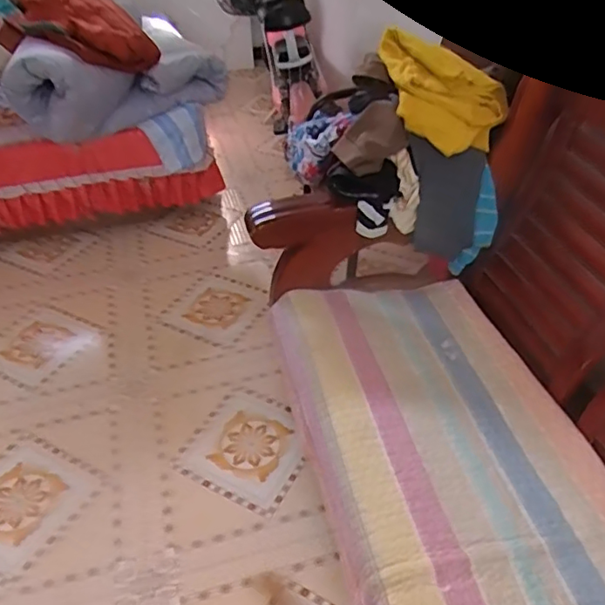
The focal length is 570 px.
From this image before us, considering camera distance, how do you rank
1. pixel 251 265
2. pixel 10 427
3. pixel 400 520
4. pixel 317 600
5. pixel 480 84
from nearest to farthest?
pixel 400 520, pixel 317 600, pixel 480 84, pixel 10 427, pixel 251 265

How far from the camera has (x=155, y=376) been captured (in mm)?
1705

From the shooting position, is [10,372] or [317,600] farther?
[10,372]

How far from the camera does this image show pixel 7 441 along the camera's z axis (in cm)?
150.1

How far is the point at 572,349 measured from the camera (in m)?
1.201

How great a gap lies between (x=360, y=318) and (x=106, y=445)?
74.6cm

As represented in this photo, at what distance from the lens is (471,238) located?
55.14 inches

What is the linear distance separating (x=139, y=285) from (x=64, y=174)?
1.662 ft

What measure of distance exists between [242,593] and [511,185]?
113.0 cm

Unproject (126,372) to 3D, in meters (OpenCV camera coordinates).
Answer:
(-0.531, 0.212, 1.718)

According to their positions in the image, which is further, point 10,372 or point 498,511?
point 10,372

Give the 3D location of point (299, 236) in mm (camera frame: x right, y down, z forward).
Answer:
(-7, -158, 1366)

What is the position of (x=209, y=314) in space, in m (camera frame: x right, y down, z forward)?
(-0.315, 0.040, 1.933)

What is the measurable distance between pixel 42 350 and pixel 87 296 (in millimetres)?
282

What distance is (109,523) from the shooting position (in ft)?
4.307

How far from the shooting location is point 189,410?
1569mm

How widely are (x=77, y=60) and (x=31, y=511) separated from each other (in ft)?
4.502

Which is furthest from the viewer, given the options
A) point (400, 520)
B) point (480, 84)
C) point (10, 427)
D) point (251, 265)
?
point (251, 265)

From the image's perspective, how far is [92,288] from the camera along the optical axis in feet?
6.555

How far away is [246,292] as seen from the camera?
6.634ft

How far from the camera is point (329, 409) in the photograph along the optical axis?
118.5 cm

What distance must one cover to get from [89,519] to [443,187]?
3.718 feet
